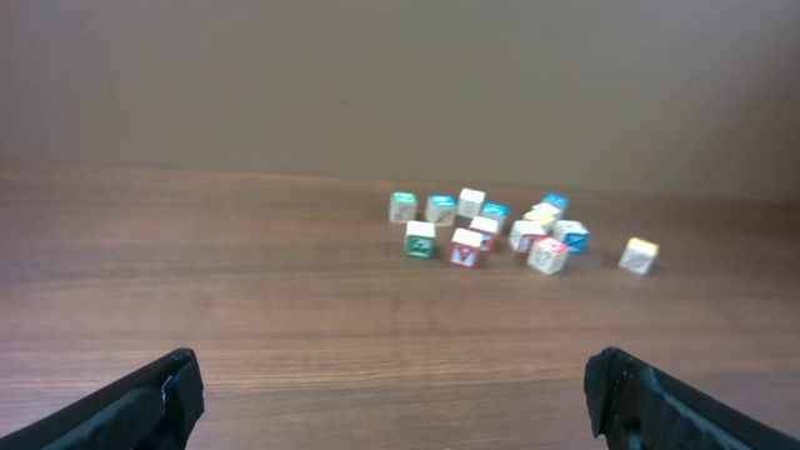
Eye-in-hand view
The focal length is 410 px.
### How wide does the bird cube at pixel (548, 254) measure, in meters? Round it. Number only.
0.04

